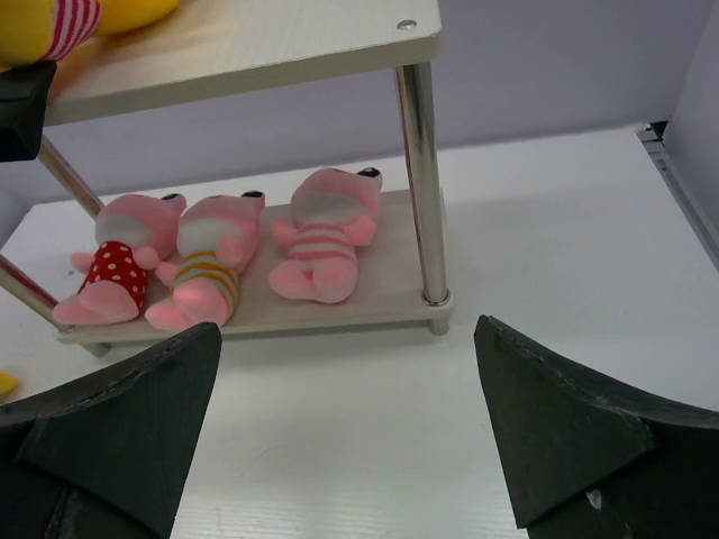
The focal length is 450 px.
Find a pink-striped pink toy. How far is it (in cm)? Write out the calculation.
Position in the image: (335, 202)
Edge pixels: (319, 301), (329, 169)
Size in the image = √((329 - 319)² + (301 - 169)²) = 132 px
Real size ≈ 15.2 cm
Distance = focal length · real size / size in the image = 450 · 15.2 / 132 = 51.8 cm
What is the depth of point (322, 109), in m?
0.697
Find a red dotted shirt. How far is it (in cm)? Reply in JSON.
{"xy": [114, 263], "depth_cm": 50.7}
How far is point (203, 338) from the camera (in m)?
0.134
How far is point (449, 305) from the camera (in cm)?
46.9
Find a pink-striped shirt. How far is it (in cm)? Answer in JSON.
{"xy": [75, 17], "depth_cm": 27.0}
